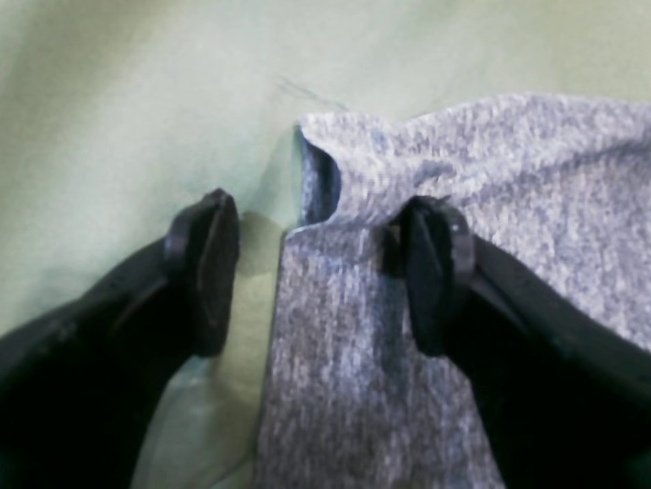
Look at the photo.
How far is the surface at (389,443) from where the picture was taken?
Along the camera's viewing axis, the surface at (389,443) is 10.4 centimeters out.

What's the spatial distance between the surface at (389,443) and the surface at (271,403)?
The actual distance between the surface at (389,443) and the surface at (271,403) is close to 3.5 centimeters.

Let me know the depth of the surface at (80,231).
The surface at (80,231) appears at a camera distance of 11.8 centimeters.

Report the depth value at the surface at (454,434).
The surface at (454,434) appears at a camera distance of 10.5 centimeters.

